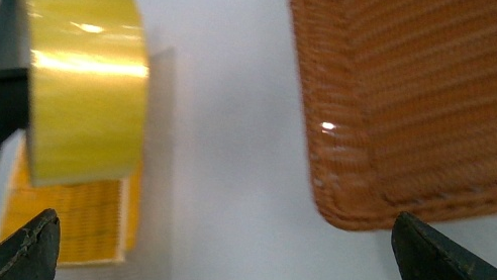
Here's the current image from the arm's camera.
Where would you grab the tape, its right or left side, to pull it in toward the middle of the image?
Answer: Right.
To slide the basket at pixel [415, 67] toward the centre of the photo, which side of it should you push on, right or left?
Answer: Right.
